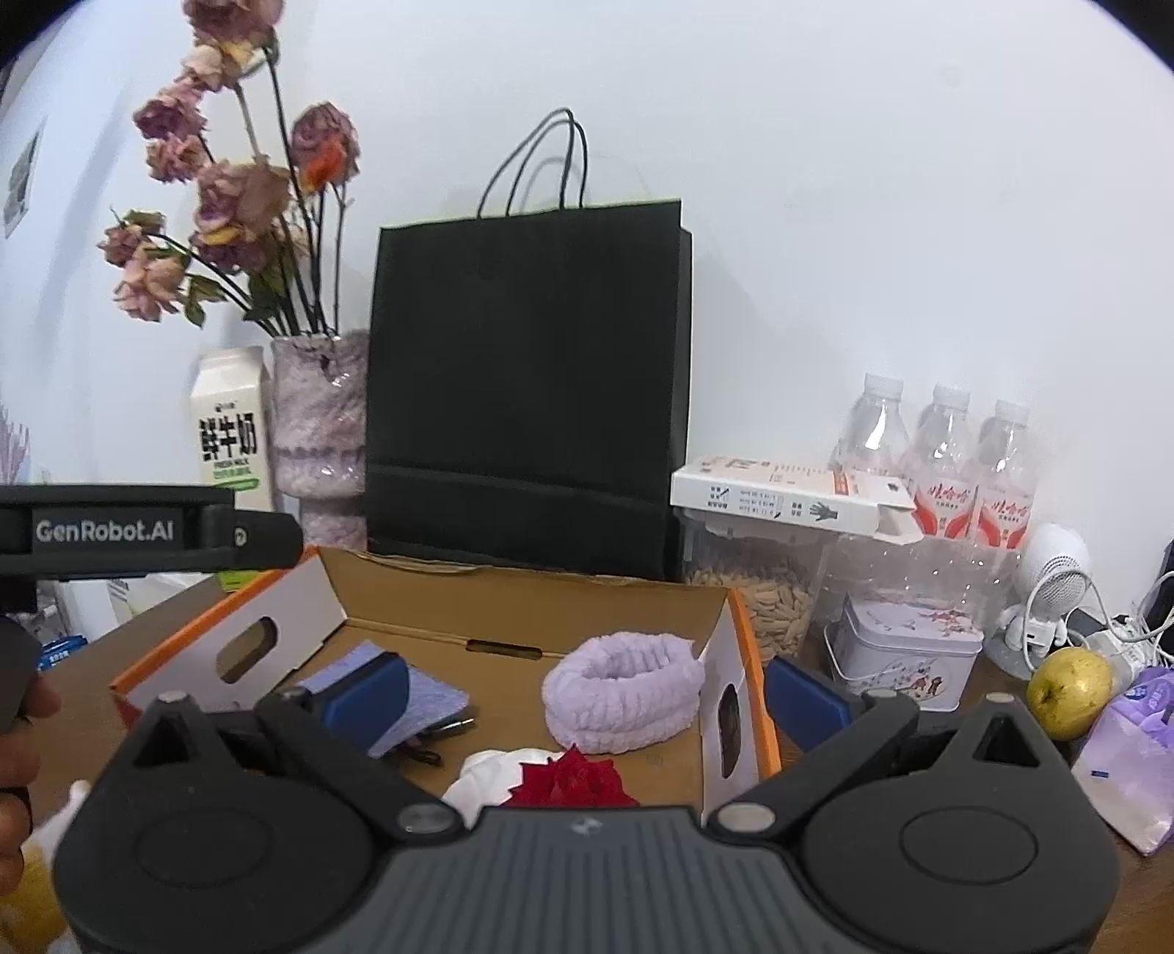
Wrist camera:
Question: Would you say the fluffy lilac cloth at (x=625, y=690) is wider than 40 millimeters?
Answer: Yes

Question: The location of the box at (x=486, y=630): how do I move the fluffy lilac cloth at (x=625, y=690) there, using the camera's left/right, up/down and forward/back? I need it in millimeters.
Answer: 96 millimeters to the left, 10 millimeters up and 119 millimeters forward

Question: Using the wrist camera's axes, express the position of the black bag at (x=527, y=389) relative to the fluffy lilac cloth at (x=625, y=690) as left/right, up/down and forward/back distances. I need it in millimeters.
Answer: 62 millimeters to the left, 183 millimeters up and 89 millimeters forward

